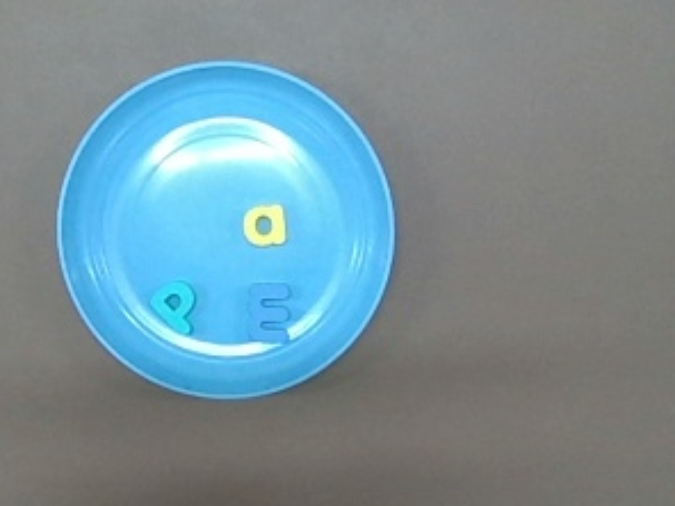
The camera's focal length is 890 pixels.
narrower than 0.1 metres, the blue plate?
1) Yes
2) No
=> 2
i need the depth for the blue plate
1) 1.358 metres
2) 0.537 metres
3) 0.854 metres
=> 2
